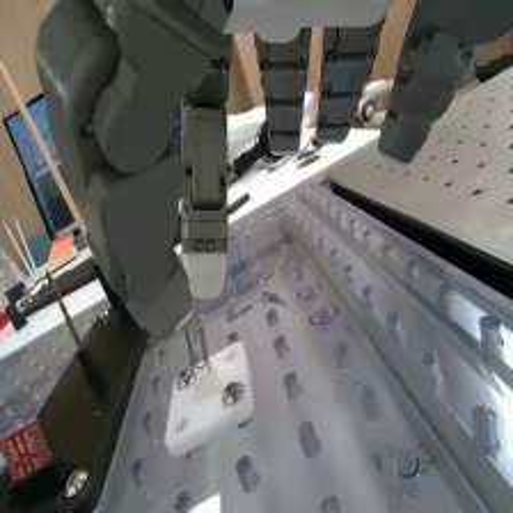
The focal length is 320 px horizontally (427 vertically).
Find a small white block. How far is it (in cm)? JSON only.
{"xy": [211, 411], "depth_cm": 13.3}
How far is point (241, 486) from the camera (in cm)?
10.9
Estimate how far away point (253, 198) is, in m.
0.71
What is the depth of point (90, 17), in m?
0.06
